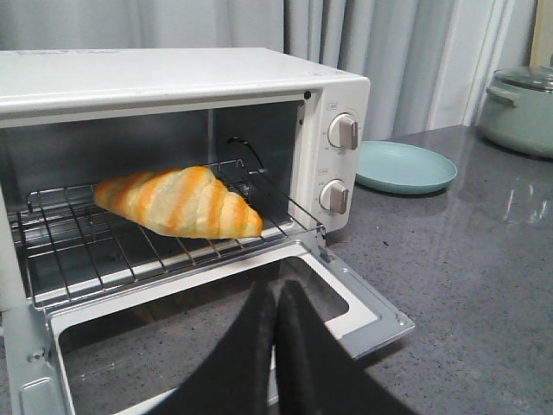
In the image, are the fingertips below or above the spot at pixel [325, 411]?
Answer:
above
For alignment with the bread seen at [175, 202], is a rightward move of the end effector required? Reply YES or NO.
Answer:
NO
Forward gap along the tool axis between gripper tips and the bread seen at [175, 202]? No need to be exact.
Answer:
24 centimetres
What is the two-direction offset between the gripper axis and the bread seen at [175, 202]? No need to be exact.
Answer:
left: 8 centimetres, then down: 6 centimetres
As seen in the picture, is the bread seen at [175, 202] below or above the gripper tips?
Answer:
above
